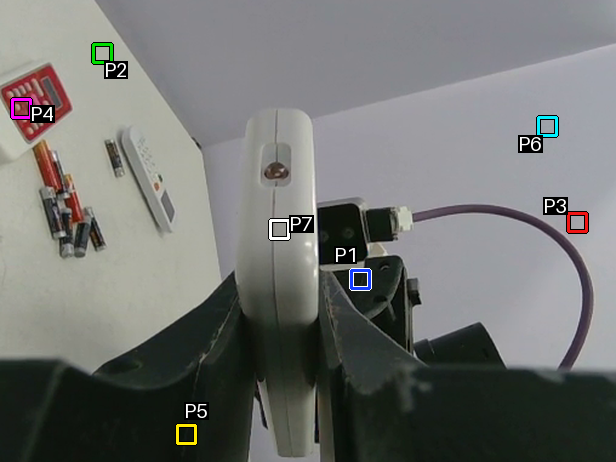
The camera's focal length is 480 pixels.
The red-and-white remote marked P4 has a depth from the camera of 0.352 meters.
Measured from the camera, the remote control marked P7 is 0.096 meters away.
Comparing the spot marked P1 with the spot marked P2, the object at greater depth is the spot marked P2.
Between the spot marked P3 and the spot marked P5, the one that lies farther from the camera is the spot marked P3.
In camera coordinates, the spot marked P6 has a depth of 0.927 meters.
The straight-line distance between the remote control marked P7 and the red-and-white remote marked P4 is 0.343 meters.
